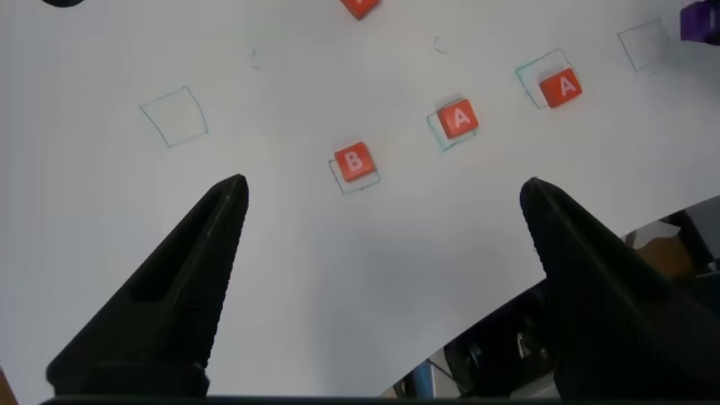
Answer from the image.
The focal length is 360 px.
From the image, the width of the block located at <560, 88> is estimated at 1.4 inches.
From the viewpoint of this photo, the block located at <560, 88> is 14.4 inches away.
